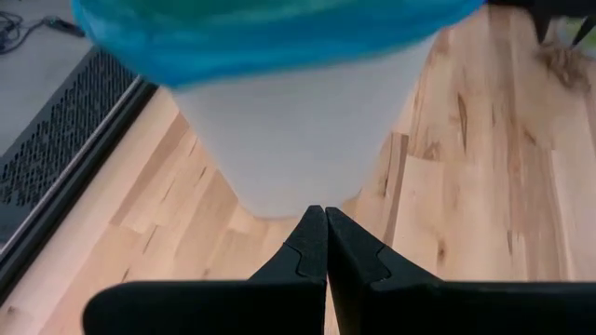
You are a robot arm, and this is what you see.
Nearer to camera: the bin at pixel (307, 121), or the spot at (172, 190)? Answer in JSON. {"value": "bin at pixel (307, 121)"}
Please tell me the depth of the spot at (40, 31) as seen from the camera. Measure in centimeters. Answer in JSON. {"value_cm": 179.0}
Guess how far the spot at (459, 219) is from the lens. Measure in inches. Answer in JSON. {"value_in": 13.0}
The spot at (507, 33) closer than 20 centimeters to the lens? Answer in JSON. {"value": false}
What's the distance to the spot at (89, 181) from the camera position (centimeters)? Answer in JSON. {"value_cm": 36.2}
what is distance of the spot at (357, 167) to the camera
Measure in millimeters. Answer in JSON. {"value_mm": 271}
